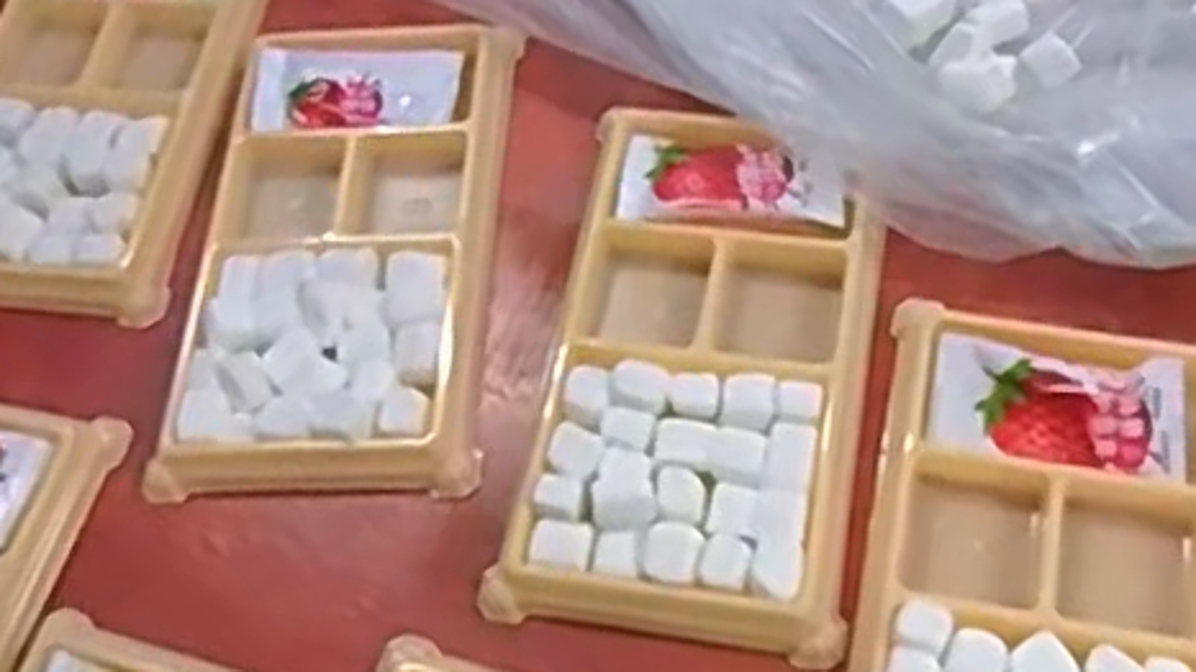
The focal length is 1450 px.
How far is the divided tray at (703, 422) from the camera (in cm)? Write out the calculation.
Opposite edges: (739, 121), (658, 637)
Actual size ≈ 12.7 cm
Size in pixels = √((739 − 658)² + (637 − 121)²) = 522 px
Distance from the camera = focal length × actual size ÷ size in pixels = 1450 × 12.7 ÷ 522 = 35.3 cm
